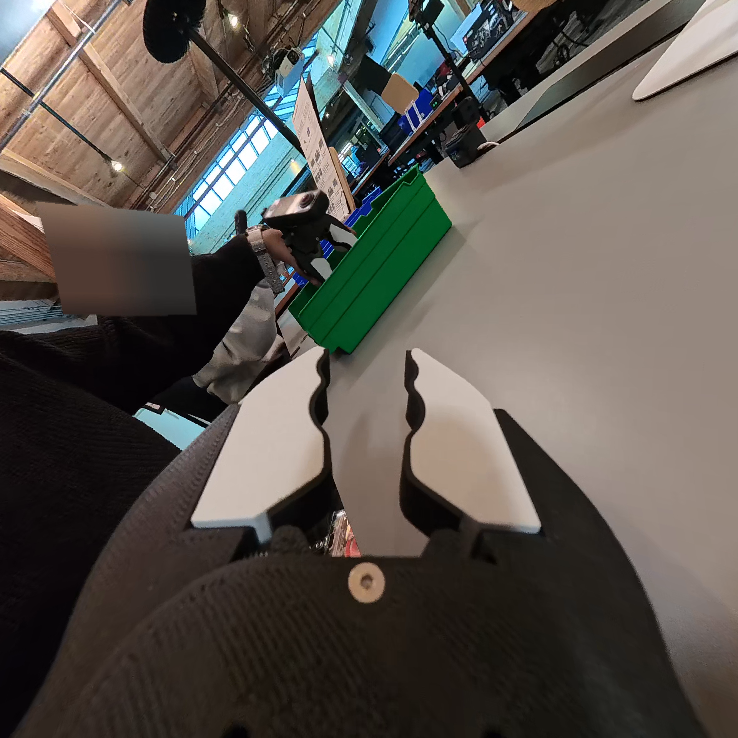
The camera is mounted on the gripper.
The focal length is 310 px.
- ok so the point at (569, 0) and the point at (676, 113), which one is further away from the camera in this shot
Tell me briefly.
- Probably the point at (569, 0).
- how far apart the point at (88, 72) and the point at (650, 460)
Tell me briefly.
- About 516.2 centimeters apart.
- what is distance of the point at (650, 460) to the camera
Tell me briefly.
- Roughly 12.9 centimeters from the viewpoint.
